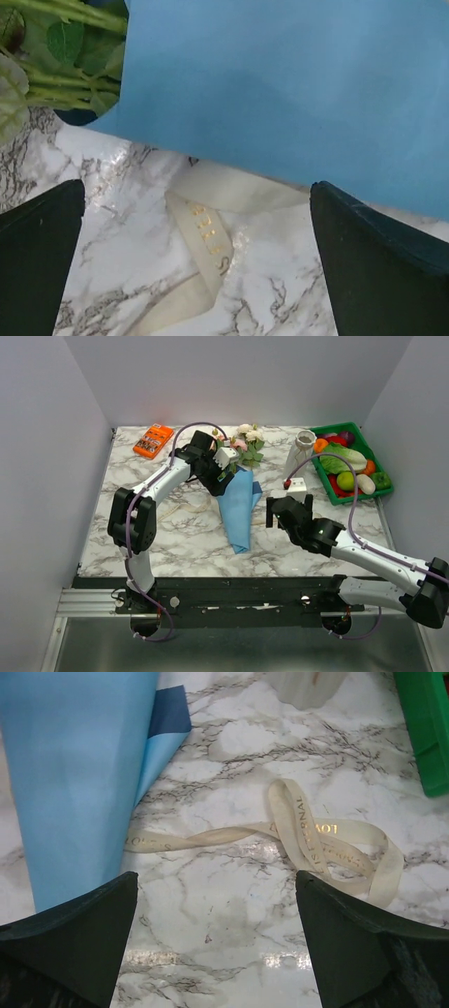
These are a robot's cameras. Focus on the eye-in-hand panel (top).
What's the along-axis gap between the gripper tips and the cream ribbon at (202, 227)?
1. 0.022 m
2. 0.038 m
2
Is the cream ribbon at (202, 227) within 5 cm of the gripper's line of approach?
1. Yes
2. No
2
